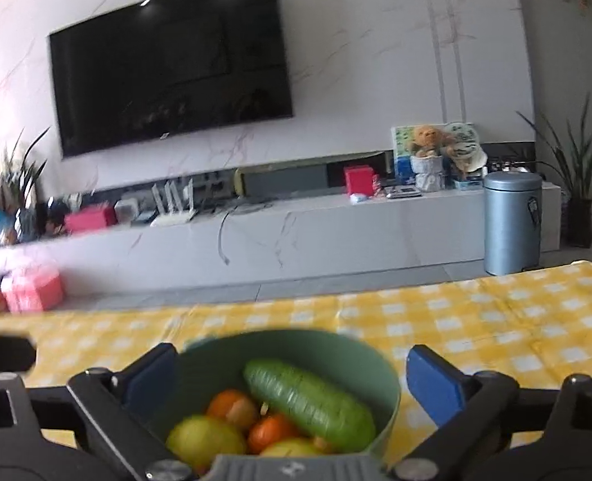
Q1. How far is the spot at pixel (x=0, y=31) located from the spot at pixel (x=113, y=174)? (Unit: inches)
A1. The distance is about 48.4 in.

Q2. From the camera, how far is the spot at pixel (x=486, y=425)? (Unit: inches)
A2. It's 2.7 in away.

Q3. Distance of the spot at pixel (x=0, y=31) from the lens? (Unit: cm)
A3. 181.8 cm or so.

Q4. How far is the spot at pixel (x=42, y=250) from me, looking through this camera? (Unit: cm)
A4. The spot at pixel (x=42, y=250) sits about 189.5 cm away.

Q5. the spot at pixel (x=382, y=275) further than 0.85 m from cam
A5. Yes.

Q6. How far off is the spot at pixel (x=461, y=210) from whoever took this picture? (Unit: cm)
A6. About 172.2 cm.

